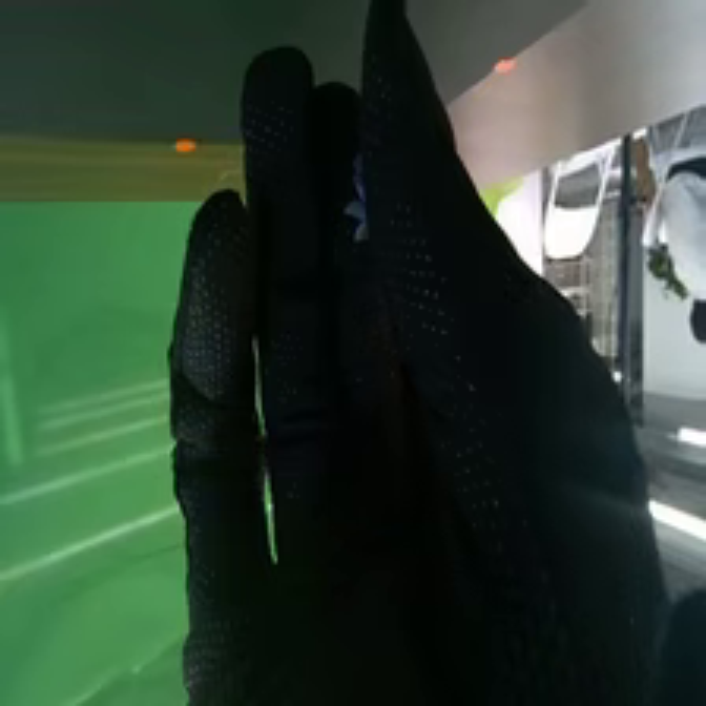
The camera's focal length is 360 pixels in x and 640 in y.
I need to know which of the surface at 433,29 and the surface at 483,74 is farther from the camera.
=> surface at 483,74
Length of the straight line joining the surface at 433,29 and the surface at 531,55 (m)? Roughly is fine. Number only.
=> 0.06
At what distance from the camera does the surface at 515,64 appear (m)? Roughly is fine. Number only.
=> 0.20
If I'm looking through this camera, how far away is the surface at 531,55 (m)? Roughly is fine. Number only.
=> 0.19
